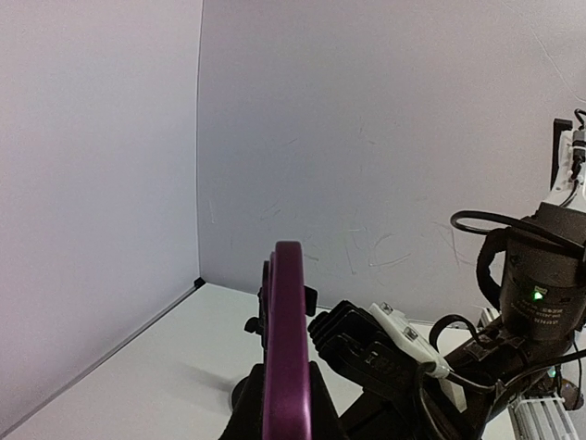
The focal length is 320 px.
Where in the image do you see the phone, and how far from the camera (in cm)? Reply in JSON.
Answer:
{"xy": [287, 341], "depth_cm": 6.1}

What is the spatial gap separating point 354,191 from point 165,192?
417 mm

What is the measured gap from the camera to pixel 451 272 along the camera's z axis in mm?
654

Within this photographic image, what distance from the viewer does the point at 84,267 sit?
45.8cm

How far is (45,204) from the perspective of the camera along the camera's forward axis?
0.37 metres

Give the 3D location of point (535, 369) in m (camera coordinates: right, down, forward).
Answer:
(0.151, 0.093, 0.141)

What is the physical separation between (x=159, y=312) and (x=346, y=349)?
67.0cm

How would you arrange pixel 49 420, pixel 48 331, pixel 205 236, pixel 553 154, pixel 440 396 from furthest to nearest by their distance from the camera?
1. pixel 205 236
2. pixel 553 154
3. pixel 48 331
4. pixel 49 420
5. pixel 440 396

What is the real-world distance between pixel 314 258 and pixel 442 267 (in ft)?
0.98

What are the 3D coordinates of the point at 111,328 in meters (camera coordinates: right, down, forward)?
(-0.357, 0.216, 0.527)

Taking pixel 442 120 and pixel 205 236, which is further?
pixel 205 236

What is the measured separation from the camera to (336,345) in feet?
0.40

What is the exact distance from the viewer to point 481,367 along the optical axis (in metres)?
0.15

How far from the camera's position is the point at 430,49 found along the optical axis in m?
0.55

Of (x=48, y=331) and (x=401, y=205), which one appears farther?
(x=401, y=205)

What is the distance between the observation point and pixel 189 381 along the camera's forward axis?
462 mm

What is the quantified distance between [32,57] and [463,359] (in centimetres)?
58.2

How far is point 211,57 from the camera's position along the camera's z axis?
0.68m
